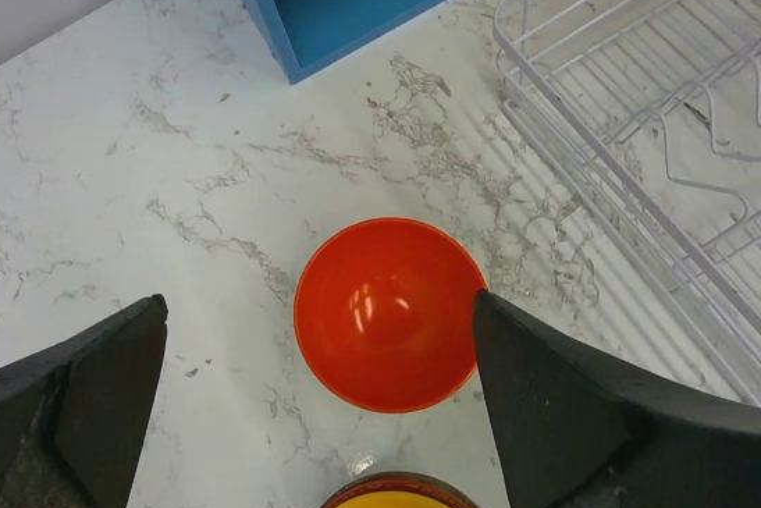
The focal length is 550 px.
Straight-line range from the fingertips to the red bowl near [388, 288]: 20.4 centimetres.
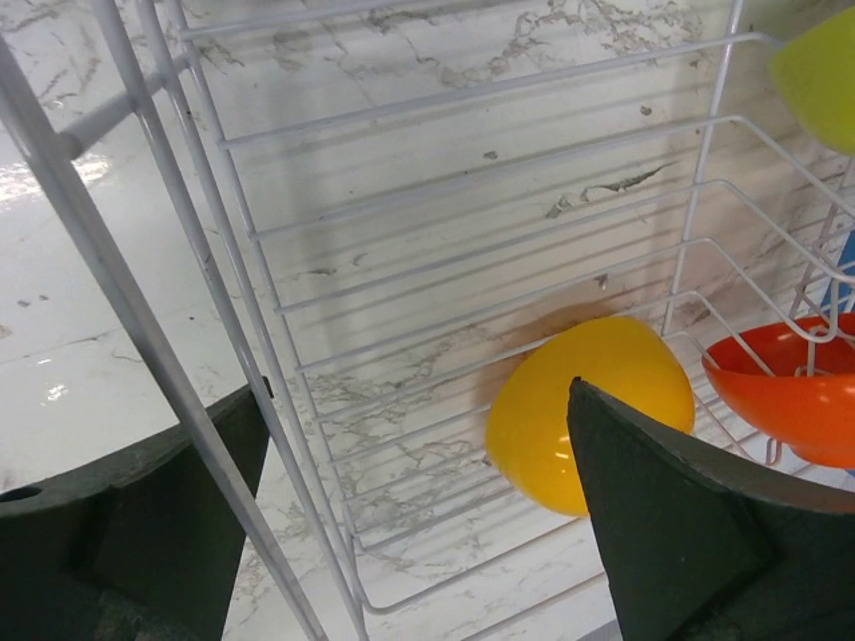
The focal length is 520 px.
Straight-line range from the fingertips to the yellow bowl near [619, 354]: 12.8 centimetres.
